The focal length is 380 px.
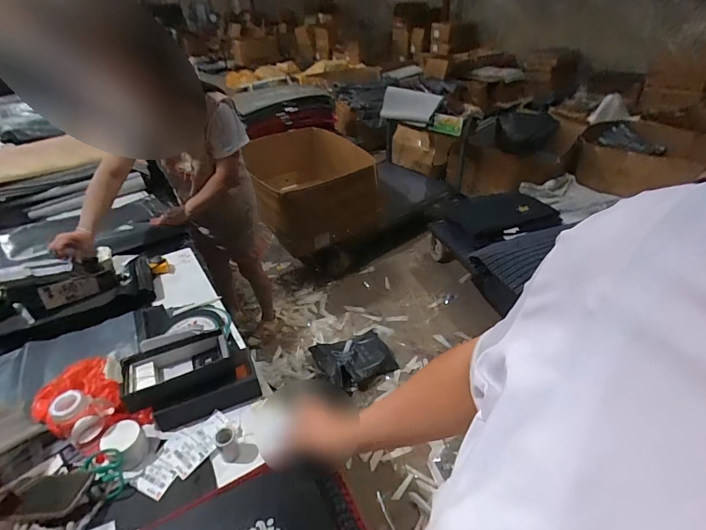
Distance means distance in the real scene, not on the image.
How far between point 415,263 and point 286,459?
5.918ft

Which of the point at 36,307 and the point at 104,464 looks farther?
the point at 36,307

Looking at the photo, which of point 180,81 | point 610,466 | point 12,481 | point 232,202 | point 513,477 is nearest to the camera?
point 610,466

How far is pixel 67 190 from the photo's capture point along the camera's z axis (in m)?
1.490

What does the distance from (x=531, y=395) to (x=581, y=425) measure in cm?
3.2

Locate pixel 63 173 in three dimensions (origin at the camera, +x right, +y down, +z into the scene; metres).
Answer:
(-1.119, -0.355, 1.465)

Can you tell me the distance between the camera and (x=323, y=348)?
1.820m

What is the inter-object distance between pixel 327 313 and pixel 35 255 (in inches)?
50.24

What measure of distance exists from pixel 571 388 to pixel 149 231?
148.7 cm

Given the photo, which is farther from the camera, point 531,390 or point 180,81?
point 180,81

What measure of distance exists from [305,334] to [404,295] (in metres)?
0.625

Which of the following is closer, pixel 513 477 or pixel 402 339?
pixel 513 477

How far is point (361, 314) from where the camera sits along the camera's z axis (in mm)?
2107

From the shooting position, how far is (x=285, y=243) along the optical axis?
7.218ft

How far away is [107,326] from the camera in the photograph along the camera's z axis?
3.285 ft

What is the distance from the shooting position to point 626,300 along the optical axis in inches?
7.69

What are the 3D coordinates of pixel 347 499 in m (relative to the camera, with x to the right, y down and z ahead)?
(-0.010, 0.402, 0.649)

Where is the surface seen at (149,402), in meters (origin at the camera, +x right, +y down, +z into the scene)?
(-0.405, 0.274, 0.755)

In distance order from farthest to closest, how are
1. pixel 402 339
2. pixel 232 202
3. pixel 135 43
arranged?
pixel 402 339, pixel 232 202, pixel 135 43

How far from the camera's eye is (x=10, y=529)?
60.8cm

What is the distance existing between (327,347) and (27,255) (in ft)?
3.912

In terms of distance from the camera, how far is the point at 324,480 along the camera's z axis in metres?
0.664

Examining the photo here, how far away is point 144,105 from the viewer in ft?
3.814
